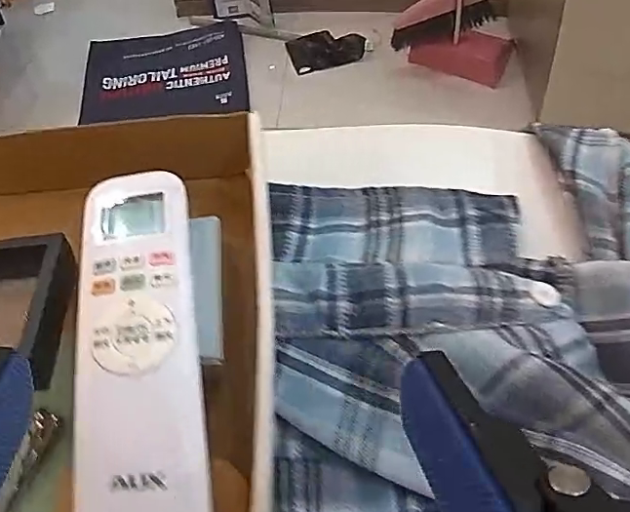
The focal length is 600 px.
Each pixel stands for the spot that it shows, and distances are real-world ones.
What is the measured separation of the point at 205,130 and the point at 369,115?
115.9 centimetres

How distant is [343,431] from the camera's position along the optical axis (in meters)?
0.21

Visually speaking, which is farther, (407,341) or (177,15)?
(177,15)

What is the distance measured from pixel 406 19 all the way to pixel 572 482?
4.557 feet

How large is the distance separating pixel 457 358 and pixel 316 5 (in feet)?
5.04

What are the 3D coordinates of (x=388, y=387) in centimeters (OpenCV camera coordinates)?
(2.7, 4.7, 21.2)

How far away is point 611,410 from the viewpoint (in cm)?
17.7

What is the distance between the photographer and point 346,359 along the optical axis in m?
0.22

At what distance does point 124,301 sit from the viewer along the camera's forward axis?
193 millimetres

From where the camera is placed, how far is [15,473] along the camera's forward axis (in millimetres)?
188

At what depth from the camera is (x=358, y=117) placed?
135.2 centimetres

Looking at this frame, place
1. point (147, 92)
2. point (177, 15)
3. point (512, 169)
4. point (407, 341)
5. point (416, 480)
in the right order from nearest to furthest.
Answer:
1. point (416, 480)
2. point (407, 341)
3. point (512, 169)
4. point (147, 92)
5. point (177, 15)

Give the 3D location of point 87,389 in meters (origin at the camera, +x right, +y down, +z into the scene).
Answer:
(-0.070, 0.043, 0.175)

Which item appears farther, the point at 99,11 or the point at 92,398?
the point at 99,11

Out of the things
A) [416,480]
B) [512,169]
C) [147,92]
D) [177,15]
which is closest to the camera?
[416,480]

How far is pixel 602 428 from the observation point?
0.17m

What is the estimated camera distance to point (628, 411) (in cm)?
17.5

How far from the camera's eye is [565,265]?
232mm

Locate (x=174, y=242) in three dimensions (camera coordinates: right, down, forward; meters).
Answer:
(-0.049, -0.005, 0.207)

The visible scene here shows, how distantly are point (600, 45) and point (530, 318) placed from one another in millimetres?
1104

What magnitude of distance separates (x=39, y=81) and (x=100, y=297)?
5.096ft

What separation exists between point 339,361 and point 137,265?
8.1 cm
